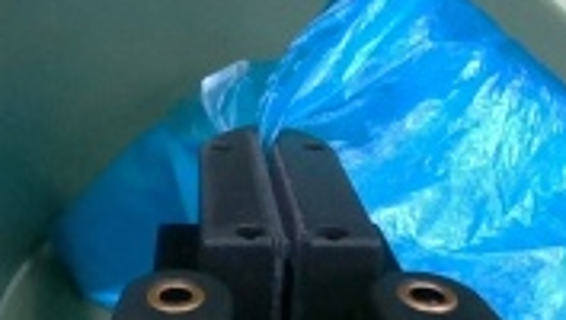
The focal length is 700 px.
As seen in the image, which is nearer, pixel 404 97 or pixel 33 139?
pixel 404 97

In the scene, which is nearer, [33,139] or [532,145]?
[532,145]

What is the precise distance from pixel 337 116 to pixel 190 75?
0.453ft

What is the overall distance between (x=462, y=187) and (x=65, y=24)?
153mm

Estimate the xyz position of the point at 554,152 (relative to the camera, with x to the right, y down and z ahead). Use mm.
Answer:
(48, -1, 131)

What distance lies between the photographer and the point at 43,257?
1.021 ft

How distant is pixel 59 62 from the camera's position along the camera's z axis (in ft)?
0.78

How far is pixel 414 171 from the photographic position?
0.13m

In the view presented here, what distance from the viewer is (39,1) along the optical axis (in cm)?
21.3

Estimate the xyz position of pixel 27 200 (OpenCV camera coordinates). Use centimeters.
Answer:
(-10.5, 1.7, 27.6)

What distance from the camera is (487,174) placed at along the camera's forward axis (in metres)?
0.13

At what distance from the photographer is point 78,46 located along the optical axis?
238 mm

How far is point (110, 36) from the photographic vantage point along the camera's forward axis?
0.24m

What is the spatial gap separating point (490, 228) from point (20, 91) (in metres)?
0.17

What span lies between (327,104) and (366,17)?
0.073ft

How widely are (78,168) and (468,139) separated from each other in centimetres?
19.0

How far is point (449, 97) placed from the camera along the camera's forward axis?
138mm

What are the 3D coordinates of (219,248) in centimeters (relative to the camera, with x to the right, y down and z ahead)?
(-0.7, 1.0, 7.7)

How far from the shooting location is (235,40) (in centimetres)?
26.0
